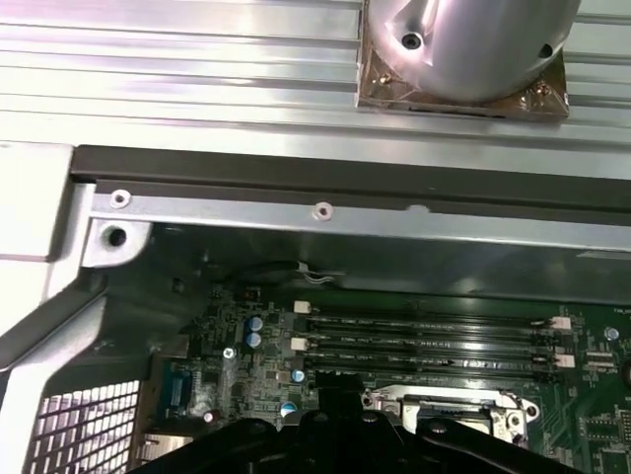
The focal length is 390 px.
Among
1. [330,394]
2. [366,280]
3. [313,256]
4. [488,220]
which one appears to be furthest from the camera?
[366,280]

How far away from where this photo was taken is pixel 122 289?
0.11 meters

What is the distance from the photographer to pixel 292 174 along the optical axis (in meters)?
0.10

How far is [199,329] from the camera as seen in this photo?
0.777 feet

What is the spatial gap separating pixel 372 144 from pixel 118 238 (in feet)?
0.75

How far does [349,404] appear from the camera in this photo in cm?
12.9

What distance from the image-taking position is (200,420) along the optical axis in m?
0.22

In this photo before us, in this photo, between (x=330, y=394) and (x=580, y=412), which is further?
(x=580, y=412)

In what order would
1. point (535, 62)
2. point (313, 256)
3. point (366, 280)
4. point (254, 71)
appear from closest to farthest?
point (313, 256), point (366, 280), point (535, 62), point (254, 71)

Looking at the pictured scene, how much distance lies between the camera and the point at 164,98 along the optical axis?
300 mm

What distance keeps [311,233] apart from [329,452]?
54mm

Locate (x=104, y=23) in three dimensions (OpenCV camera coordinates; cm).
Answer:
(-17.6, -18.1, 32.0)

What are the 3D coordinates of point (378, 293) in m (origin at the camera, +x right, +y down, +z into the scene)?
(0.039, 0.032, 0.240)

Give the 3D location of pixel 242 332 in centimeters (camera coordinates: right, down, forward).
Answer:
(-4.5, 5.5, 23.7)

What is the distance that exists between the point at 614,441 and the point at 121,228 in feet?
0.92

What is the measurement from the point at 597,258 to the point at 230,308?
0.618 feet

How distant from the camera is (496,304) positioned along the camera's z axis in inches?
9.43

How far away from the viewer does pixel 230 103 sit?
30.1 cm

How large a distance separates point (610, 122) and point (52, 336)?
1.229ft

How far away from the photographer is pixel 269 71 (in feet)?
1.02

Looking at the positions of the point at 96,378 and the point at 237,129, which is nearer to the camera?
the point at 96,378

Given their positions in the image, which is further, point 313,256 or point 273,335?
point 273,335
